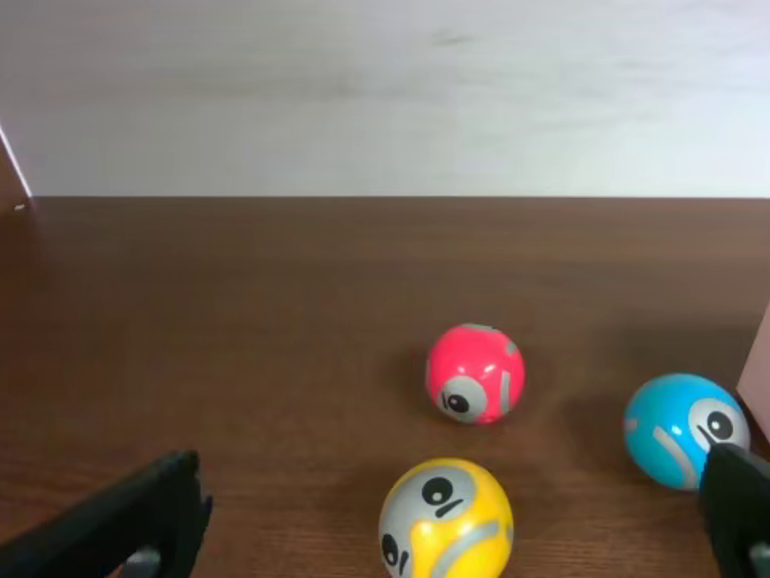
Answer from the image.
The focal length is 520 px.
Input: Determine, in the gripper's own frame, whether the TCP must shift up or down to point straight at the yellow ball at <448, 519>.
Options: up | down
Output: down
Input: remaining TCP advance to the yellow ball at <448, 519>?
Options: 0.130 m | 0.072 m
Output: 0.072 m
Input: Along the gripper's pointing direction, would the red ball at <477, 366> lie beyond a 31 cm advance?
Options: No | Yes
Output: No
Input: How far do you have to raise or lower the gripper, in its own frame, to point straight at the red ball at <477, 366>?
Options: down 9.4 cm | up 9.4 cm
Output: down 9.4 cm
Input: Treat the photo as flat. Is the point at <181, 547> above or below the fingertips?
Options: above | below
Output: below
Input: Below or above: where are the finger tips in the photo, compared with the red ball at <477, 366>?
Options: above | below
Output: below
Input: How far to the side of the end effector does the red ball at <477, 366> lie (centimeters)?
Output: right 1.0 cm
